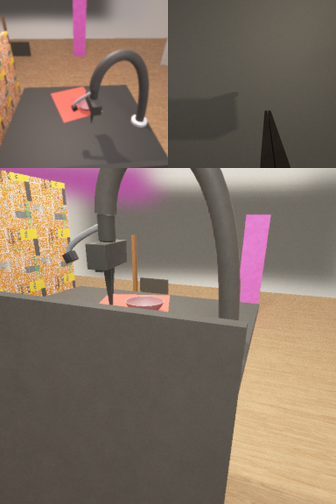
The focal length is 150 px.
range point [298, 127] to point [259, 32] (metres) = 0.153
point [271, 79] ↔ point [217, 69] distance (metres) = 0.070
point [296, 5] distance from viewpoint (metres) = 0.165
greater camera distance (point [259, 32], point [298, 127]) = point [298, 127]
